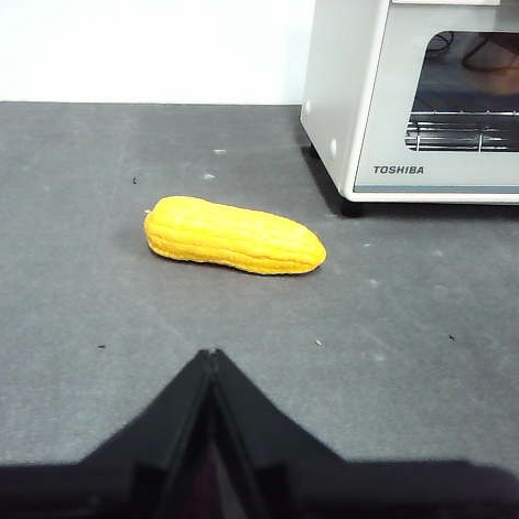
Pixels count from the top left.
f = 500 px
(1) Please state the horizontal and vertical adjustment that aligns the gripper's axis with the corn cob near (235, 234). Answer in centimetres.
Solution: right 1.7 cm; down 3.2 cm
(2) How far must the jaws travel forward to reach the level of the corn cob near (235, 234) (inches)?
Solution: ~9.2 in
